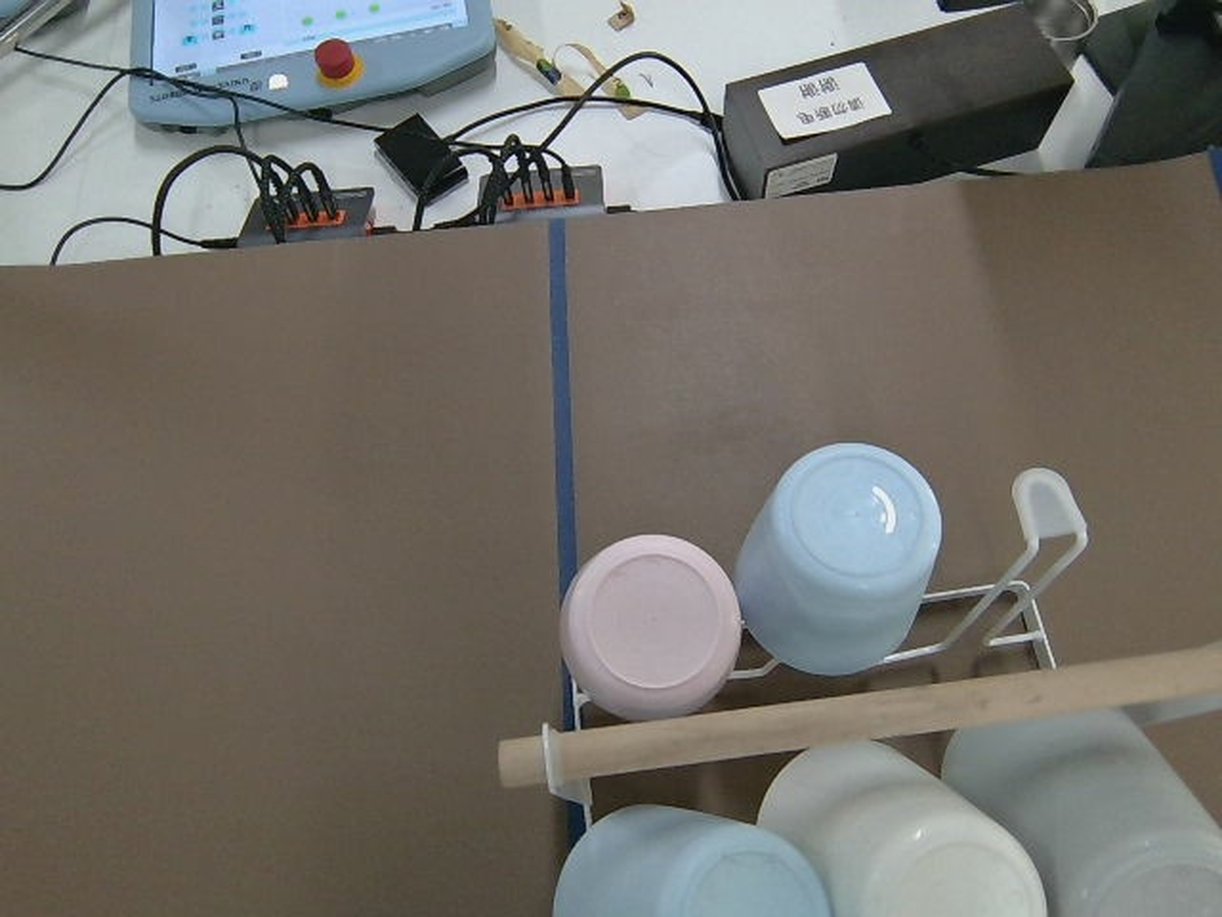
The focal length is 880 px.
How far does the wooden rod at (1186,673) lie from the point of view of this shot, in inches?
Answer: Roughly 10.3 in from the viewpoint.
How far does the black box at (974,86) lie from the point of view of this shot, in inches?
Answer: Roughly 23.9 in from the viewpoint.
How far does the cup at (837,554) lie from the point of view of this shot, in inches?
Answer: Roughly 11.6 in from the viewpoint.
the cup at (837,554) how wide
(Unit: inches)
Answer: Roughly 2.4 in.
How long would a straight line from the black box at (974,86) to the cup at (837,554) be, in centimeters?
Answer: That's roughly 45.9 cm.
